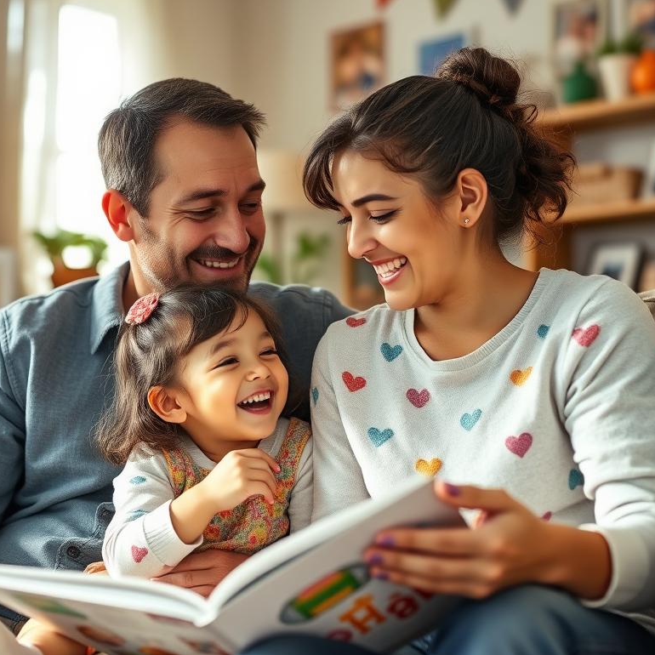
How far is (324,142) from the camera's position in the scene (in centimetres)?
154

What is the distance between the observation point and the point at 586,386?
4.37ft

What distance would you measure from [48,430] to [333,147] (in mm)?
634

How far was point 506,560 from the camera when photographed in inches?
40.4

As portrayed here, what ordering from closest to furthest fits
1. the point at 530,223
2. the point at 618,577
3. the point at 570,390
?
the point at 618,577, the point at 570,390, the point at 530,223

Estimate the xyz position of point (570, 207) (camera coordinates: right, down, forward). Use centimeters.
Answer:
(95, -47, 440)

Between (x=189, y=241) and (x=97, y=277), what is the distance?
0.27 metres

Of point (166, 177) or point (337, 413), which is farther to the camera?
point (166, 177)

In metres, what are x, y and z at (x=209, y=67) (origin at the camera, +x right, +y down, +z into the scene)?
(-0.59, -1.31, 5.66)

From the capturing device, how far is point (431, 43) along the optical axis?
5.04 m

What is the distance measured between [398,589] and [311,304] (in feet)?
2.94

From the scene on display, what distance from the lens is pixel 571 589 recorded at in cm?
110

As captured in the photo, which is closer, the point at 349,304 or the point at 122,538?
the point at 122,538

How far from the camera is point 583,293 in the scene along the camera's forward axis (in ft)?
4.63

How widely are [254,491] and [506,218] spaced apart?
533 mm

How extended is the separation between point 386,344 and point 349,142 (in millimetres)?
285

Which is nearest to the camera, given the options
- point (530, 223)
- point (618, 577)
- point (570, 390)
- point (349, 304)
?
point (618, 577)

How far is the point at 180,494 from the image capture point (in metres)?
1.47

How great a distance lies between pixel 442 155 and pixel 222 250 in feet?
1.66

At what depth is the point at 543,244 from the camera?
1645 mm

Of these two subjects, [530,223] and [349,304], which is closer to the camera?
[530,223]

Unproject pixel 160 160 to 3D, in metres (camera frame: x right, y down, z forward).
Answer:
(-0.28, -0.28, 1.90)

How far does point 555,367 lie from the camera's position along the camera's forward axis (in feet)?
4.54
